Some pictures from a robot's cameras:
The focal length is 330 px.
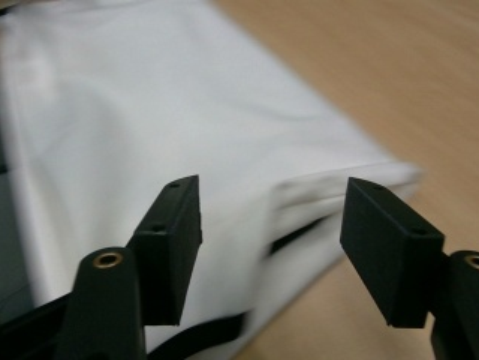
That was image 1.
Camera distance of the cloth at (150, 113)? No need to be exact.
roughly 9 in
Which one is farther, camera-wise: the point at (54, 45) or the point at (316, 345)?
the point at (54, 45)
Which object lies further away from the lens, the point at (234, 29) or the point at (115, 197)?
the point at (234, 29)
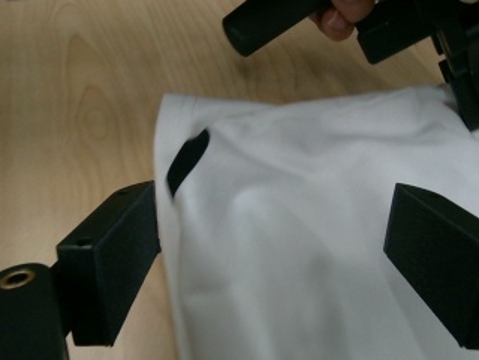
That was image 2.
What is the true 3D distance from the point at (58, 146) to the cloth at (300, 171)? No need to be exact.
roughly 5 in
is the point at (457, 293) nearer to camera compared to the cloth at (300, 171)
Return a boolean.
true
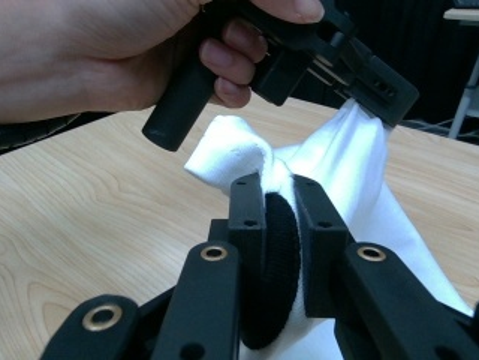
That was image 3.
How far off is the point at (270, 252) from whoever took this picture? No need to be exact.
roughly 3 in
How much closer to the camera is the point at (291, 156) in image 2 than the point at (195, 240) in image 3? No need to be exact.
5 in
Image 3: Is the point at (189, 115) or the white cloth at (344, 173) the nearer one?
the white cloth at (344, 173)
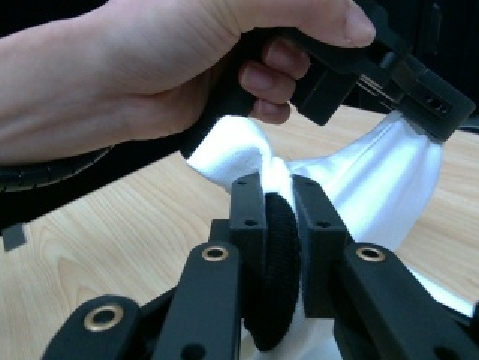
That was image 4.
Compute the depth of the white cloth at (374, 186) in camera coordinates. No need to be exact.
roughly 6 in
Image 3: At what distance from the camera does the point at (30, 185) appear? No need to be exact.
roughly 15 in
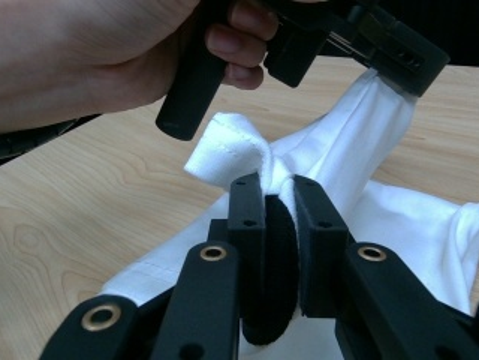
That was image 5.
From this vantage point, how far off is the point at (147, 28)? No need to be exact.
roughly 5 in
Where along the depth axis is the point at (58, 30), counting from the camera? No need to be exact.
roughly 5 in
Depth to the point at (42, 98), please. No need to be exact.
roughly 6 in
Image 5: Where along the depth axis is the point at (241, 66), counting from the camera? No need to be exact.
roughly 7 in
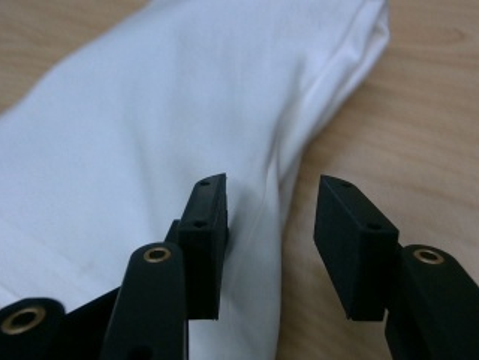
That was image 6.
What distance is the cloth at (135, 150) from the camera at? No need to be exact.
roughly 6 in
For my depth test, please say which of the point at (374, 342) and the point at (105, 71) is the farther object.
the point at (105, 71)
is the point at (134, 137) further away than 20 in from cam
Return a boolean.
false
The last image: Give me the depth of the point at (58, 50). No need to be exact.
roughly 10 in
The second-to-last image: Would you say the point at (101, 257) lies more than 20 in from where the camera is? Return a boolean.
false
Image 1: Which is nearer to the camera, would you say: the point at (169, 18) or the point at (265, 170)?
the point at (265, 170)
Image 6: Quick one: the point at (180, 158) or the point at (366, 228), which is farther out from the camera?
the point at (180, 158)
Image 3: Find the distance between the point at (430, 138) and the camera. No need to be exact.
roughly 18 in
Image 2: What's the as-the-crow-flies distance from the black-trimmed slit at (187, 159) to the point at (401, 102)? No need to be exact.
roughly 5 in
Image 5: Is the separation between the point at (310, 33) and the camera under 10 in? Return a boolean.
true
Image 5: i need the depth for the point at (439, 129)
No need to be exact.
roughly 12 in
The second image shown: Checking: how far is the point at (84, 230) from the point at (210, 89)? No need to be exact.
roughly 6 in
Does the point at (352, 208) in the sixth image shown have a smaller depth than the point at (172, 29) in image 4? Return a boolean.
true
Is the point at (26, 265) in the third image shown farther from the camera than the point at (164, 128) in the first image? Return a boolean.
true
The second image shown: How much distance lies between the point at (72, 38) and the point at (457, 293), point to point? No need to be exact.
roughly 10 in
